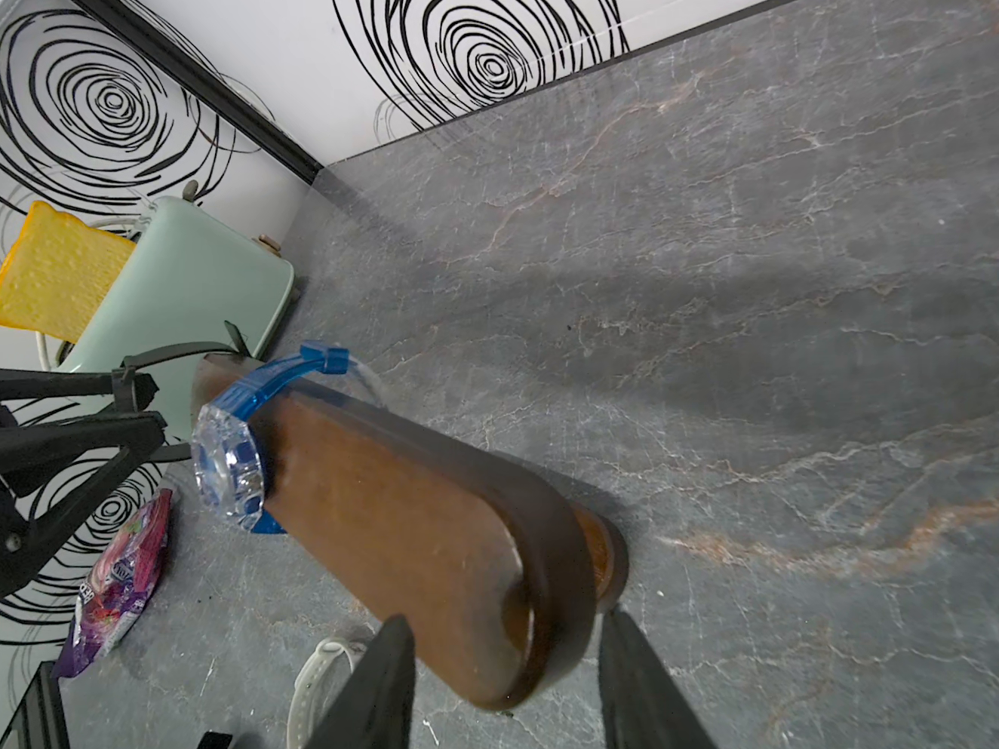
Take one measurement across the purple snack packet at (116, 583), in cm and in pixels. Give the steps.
Real size ≈ 6.9 cm
Edge pixels: (93, 567), (145, 604)
Apparent size = √((145 − 93)² + (604 − 567)²) = 64 px
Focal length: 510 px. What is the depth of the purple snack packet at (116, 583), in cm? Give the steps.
Depth = focal length × real size / apparent size = 510 × 6.9 / 64 = 55.0 cm
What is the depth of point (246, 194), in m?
0.780
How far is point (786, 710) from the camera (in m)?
0.185
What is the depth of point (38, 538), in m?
0.212
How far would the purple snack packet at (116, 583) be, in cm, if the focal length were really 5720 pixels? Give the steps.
Depth = focal length × real size / apparent size = 5720 × 6.9 / 64 = 616.7 cm
